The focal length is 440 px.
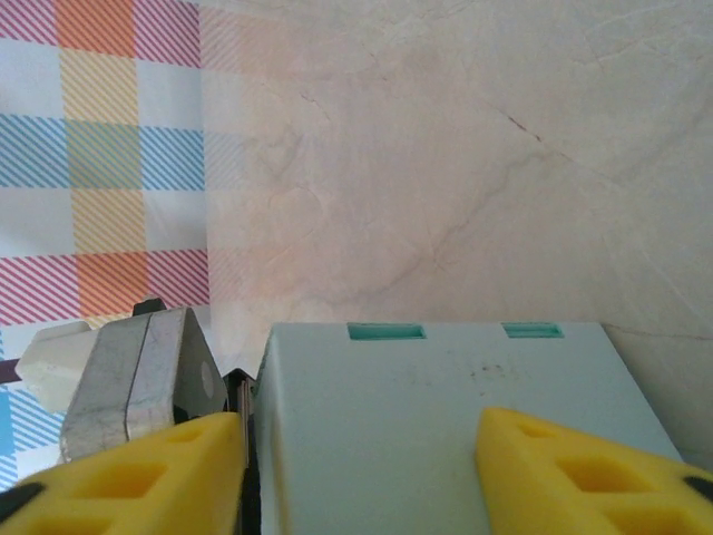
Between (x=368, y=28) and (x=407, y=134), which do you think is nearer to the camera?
(x=407, y=134)

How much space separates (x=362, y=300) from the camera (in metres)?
0.259

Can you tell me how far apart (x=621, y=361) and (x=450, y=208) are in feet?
0.296

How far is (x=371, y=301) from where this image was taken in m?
0.250

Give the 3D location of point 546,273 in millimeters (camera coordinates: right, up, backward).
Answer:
(68, -2, -151)

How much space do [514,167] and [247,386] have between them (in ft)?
0.441

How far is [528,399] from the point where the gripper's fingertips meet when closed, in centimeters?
4.5

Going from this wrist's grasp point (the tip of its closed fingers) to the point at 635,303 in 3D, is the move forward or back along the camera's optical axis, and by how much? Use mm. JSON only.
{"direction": "forward", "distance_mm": 33}

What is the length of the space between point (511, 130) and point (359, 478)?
131 mm

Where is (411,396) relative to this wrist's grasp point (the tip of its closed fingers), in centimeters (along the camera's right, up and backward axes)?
(1.2, 0.6, -0.7)

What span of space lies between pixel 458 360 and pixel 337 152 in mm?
192

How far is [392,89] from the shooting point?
0.720ft

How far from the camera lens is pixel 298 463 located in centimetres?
8.5

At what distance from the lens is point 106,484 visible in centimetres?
7.1

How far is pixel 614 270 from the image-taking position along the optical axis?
0.131 metres

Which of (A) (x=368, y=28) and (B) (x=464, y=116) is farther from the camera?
(A) (x=368, y=28)

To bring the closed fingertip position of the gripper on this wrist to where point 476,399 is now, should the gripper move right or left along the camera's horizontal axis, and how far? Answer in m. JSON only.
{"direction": "right", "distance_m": 0.028}

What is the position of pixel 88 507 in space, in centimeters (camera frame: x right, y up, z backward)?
(-3.6, -3.3, -5.9)

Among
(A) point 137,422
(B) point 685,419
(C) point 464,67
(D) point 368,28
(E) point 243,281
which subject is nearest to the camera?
(A) point 137,422

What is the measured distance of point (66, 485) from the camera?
64 mm

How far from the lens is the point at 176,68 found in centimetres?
61.5

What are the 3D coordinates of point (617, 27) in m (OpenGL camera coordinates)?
(0.077, 0.070, -0.125)

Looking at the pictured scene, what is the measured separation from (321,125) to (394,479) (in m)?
0.245

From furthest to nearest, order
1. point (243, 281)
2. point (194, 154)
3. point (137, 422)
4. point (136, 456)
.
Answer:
point (194, 154), point (243, 281), point (137, 422), point (136, 456)

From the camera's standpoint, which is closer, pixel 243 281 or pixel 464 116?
pixel 464 116

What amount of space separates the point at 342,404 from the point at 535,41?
0.136 metres

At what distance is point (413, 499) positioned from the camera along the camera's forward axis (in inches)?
3.33
